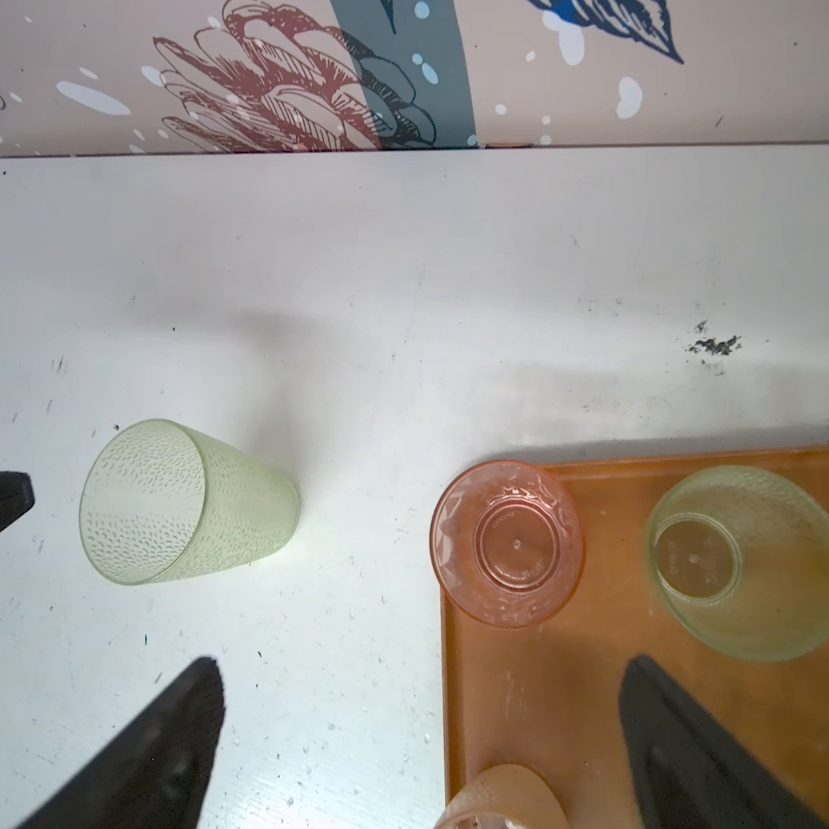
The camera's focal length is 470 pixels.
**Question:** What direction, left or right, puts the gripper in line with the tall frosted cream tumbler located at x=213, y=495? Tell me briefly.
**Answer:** Left, no doubt.

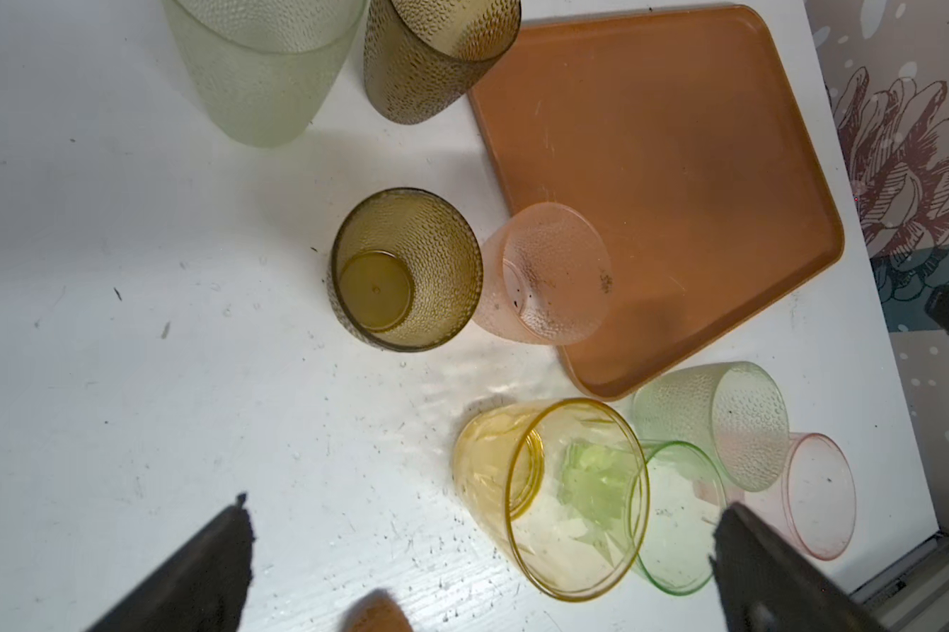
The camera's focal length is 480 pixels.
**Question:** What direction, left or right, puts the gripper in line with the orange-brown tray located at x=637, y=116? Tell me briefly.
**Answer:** Right, no doubt.

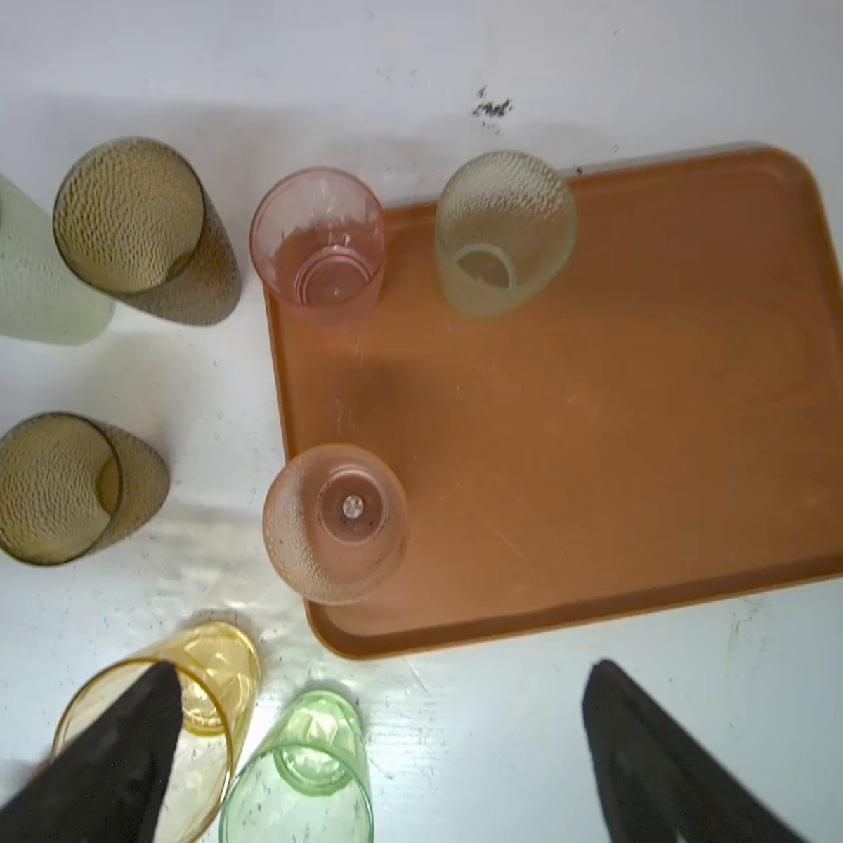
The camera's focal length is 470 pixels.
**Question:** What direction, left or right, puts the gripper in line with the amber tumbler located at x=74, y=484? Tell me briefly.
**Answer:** Left, no doubt.

